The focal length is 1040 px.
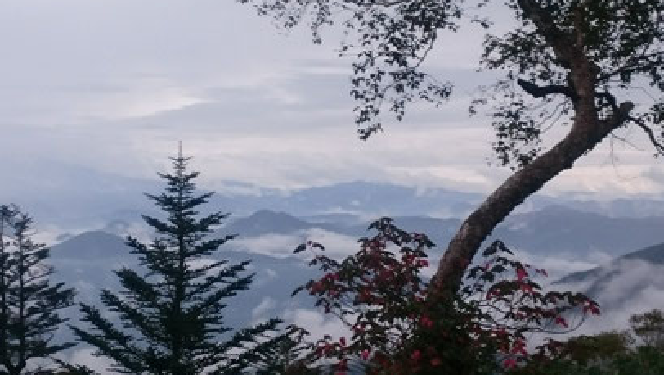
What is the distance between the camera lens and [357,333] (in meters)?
5.40

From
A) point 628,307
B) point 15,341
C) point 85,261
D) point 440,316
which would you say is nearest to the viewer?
point 440,316

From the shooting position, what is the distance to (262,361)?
41.6 ft

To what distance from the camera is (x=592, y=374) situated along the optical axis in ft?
25.2

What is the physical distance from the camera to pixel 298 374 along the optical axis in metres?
6.01

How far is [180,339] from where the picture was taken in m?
12.1

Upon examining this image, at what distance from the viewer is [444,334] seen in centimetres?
518

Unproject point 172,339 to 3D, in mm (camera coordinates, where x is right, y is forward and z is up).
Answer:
(-1874, 12158, -1787)

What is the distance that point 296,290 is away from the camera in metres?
6.08

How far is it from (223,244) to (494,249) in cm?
784

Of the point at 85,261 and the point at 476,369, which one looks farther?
the point at 85,261

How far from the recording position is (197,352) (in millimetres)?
12161

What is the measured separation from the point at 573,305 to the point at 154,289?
25.3 ft

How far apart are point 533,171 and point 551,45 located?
3.93 ft

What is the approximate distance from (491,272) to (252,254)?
10.3 m

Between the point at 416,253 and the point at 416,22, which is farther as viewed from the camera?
the point at 416,22

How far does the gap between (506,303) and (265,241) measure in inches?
258

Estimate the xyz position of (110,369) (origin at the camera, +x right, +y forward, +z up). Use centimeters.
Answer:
(-264, 1233, -216)

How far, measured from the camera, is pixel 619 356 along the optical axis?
876 centimetres

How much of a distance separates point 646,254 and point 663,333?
4090 centimetres

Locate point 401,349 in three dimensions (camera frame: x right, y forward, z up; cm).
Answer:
(35, 522, -82)

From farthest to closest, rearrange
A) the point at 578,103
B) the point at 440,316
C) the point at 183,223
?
the point at 183,223, the point at 578,103, the point at 440,316

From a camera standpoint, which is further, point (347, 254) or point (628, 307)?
point (628, 307)
